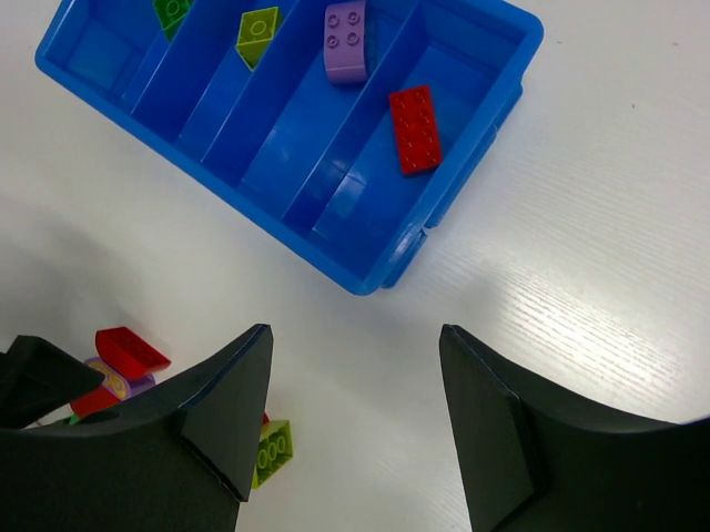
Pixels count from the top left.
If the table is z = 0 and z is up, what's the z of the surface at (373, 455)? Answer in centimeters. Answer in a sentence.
The surface at (373, 455) is 0.0 centimetres above the table.
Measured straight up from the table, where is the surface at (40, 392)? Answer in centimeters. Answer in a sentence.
Relative to the table, the height of the surface at (40, 392) is 11.4 centimetres.
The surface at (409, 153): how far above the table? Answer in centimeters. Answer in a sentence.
Measured up from the table, the surface at (409, 153) is at 2.4 centimetres.
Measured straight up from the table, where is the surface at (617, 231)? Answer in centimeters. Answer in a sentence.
Measured up from the table, the surface at (617, 231) is at 0.0 centimetres.
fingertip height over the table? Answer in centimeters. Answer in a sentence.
The fingertips are 20.5 centimetres off the table.
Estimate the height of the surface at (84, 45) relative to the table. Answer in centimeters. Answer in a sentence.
The surface at (84, 45) is 6.0 centimetres above the table.
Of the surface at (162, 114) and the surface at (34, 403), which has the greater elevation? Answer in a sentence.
Of the surface at (162, 114) and the surface at (34, 403), the surface at (34, 403) is higher.
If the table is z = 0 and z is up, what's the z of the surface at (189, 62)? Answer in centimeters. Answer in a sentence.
Relative to the table, the height of the surface at (189, 62) is 3.7 centimetres.
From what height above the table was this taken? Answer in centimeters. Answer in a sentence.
The camera is 34.9 centimetres above the table.
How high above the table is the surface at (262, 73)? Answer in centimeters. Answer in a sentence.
Measured up from the table, the surface at (262, 73) is at 5.5 centimetres.
